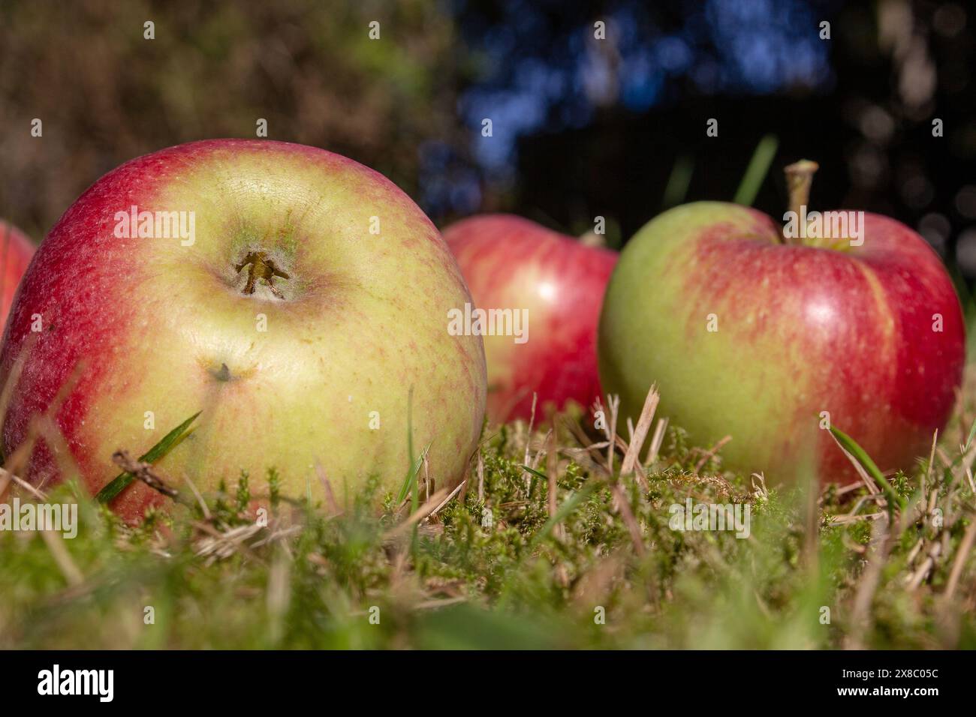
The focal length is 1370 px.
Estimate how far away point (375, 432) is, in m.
0.23
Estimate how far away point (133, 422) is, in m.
0.23
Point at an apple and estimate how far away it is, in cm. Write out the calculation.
Position in the image: (786, 334)
Endpoints: (604, 299), (962, 367)
Size in the image = sqrt((962 - 604)**2 + (367 - 299)**2) = 364 px
Real size ~ 7.4 cm
Depth = focal length * real size / size in the image = 1370 * 7.4 / 364 = 27.9 cm
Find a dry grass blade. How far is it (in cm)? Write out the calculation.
Position in the image: (640, 430)
Endpoints: (625, 474), (656, 385)
Size in the image = sqrt((656 - 625)**2 + (474 - 385)**2) = 94 px
Real size ~ 1.8 cm
Depth = focal length * real size / size in the image = 1370 * 1.8 / 94 = 26.2 cm
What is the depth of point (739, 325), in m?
0.28
